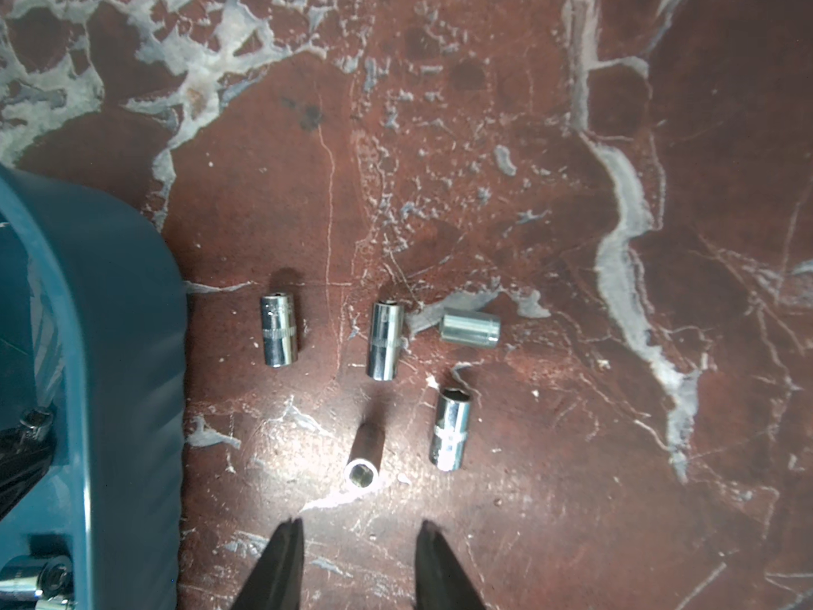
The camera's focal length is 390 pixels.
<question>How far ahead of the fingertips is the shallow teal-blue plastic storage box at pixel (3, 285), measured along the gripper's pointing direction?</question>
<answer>I'd say 9.3 cm.</answer>
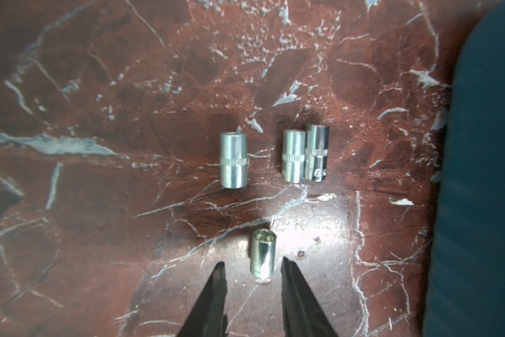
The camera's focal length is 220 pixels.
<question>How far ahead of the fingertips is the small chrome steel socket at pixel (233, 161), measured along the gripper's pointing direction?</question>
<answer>I'd say 2.3 cm.</answer>
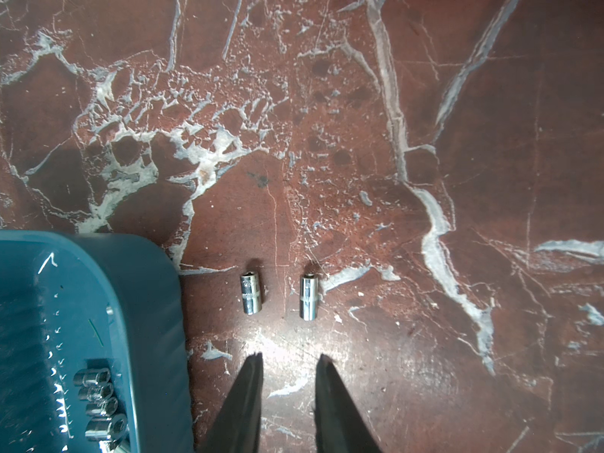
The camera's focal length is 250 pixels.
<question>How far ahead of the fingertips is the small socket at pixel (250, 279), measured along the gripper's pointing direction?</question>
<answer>I'd say 7.4 cm.</answer>
